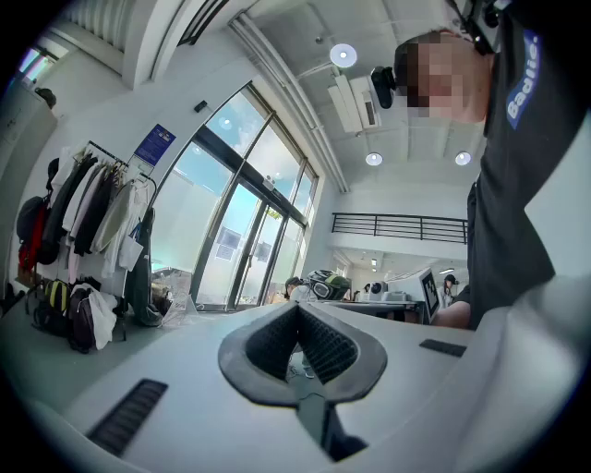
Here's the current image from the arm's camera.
Could you check if pixel (219, 174) is closer to the camera than 1 meter? True or false?

false

Pixel (176, 158) and pixel (319, 184): which is further from the camera?

pixel (319, 184)

How far does the camera sit from pixel (373, 162) in m? Roughly is fine.

3.6

What's the distance from my viewpoint to pixel (230, 294) in m? Roughly is fine.

2.3

What depth would a depth sensor at the camera report for pixel (214, 188) in m? Roughly is fine.

2.0

Tell me the distance between the camera and pixel (421, 207). Report lengths in m. Roughly is fine.

3.4

How far would I have to move to get from pixel (176, 158) to pixel (373, 162) in a straight line in m? Roughly is fine.

4.6

